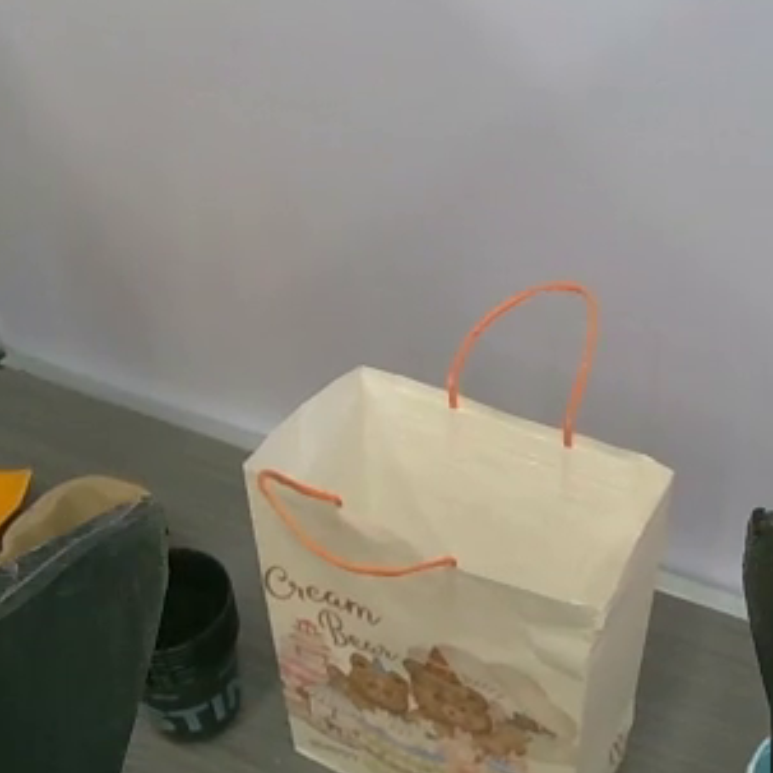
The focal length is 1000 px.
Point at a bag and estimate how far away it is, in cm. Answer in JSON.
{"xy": [440, 695], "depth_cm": 57.9}
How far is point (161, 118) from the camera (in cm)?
81.3
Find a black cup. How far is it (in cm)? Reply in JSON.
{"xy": [195, 692], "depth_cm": 67.0}
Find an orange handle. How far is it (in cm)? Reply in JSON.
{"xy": [552, 287], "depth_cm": 70.6}
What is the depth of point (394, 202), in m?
0.763
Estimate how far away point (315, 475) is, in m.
0.584
